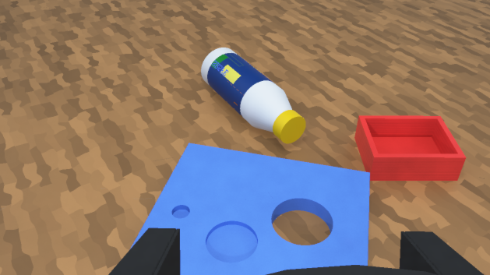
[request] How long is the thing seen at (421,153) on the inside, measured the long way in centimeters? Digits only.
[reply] 7.1
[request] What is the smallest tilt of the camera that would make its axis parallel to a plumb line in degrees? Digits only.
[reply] 52
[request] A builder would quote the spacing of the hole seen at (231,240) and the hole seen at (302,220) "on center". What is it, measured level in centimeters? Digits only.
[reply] 5.7
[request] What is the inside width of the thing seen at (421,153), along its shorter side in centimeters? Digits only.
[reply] 5.3
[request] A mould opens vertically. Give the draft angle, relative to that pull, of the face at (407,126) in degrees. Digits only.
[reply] 0
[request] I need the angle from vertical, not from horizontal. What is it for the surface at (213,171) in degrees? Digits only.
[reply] 90
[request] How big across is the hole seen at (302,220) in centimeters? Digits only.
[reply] 4.8
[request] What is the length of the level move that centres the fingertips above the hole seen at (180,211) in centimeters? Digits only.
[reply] 16.9
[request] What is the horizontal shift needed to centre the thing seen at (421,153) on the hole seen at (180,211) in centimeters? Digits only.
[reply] 21.9
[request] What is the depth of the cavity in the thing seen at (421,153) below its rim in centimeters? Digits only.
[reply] 2.3
